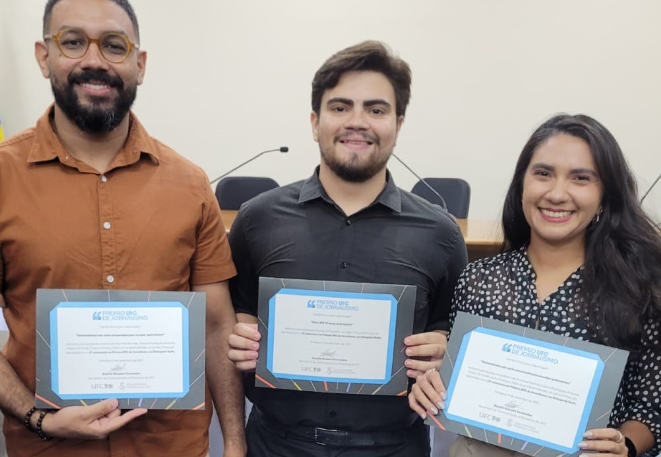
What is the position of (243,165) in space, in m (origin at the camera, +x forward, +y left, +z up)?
(4.72, 0.80, 0.58)

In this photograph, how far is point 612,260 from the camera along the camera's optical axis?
1.39 metres

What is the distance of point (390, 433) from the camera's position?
4.94 ft

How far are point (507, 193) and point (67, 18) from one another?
131 cm

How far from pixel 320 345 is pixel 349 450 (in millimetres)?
322

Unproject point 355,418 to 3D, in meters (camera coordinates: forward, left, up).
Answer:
(1.47, -0.07, -0.53)

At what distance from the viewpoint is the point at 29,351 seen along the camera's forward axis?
127cm

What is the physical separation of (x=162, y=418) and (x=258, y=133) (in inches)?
159

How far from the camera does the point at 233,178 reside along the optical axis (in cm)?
412

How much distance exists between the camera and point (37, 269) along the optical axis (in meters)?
1.24

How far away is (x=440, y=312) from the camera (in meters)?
1.64

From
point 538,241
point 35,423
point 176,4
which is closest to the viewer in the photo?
point 35,423

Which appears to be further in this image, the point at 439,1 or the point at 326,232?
the point at 439,1

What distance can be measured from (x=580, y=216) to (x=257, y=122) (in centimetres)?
411

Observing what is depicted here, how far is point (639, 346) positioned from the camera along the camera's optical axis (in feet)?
4.40

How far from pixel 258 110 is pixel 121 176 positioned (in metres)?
3.91

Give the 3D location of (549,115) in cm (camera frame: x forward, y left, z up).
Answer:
(519, -214, 111)

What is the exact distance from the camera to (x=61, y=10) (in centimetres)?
127

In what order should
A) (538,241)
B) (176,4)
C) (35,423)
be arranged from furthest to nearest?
(176,4)
(538,241)
(35,423)

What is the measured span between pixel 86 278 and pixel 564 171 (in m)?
1.26

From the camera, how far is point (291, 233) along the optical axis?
5.07ft

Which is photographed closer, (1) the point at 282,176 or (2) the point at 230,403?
(2) the point at 230,403

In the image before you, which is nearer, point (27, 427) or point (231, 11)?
point (27, 427)
